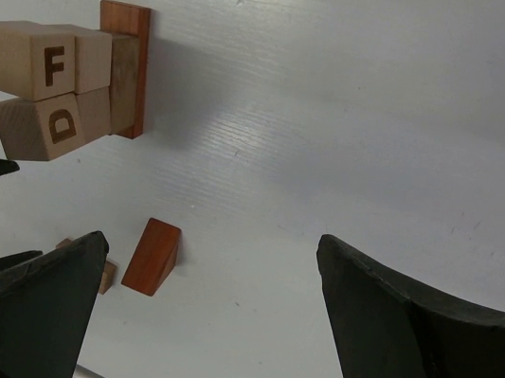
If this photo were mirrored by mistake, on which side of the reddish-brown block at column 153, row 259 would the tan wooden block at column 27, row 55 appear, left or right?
right
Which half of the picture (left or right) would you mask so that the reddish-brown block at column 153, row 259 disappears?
left
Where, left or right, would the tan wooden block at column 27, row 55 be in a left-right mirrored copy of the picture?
right
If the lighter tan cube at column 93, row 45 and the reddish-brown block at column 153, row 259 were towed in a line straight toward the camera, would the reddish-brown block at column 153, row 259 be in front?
no
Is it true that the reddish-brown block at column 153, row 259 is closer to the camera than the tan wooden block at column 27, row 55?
no
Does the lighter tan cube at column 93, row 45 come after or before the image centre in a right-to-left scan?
after
